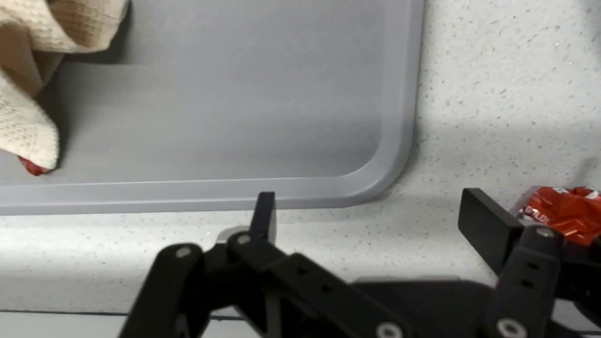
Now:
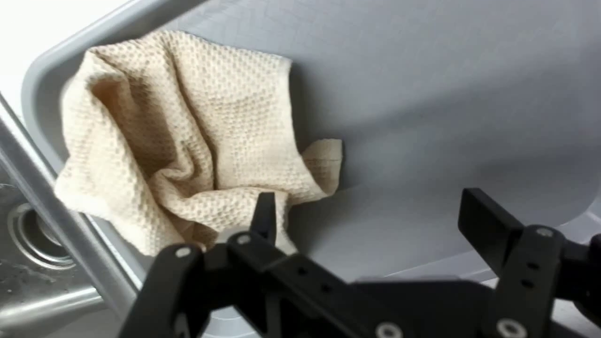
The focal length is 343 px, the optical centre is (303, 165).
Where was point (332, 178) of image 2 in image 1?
[102, 37]
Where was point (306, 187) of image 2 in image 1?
[47, 23]
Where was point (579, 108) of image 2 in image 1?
[375, 56]
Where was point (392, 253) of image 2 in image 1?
[171, 158]
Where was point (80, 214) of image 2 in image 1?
out of view
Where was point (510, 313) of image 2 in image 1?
on the gripper
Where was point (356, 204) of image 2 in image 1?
[139, 88]
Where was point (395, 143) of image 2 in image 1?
[191, 29]
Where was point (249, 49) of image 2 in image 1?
out of view
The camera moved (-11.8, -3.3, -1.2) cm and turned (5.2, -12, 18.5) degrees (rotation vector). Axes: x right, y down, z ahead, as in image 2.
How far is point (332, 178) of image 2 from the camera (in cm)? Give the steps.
Same point in image 1: (102, 37)
Lens distortion: small
Without the rotation = (102, 37) rotated by (-5.2, 12, -18.5) degrees = (170, 132)
Shift in x = 170 − 332 = -162 px
Pixels from centre = 170 − 303 = -133 px
Depth = (focal length × move right − pixels from centre × move ahead) / shift = (343 × (-11.8) − (-133) × (-1.2)) / (-162) = (-4047.4 − 159.6) / (-162) = -4207 / (-162) = 26.0 cm
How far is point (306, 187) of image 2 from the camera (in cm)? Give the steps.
Same point in image 1: (47, 23)
Lens distortion: small
Without the rotation = (47, 23) rotated by (-5.2, 12, -18.5) degrees = (127, 137)
Shift in x = 127 − 306 = -179 px
Pixels from centre = 127 − 303 = -176 px
Depth = (focal length × move right − pixels from centre × move ahead) / shift = (343 × (-11.8) − (-176) × (-1.2)) / (-179) = (-4047.4 − 211.2) / (-179) = -4258.6 / (-179) = 23.8 cm
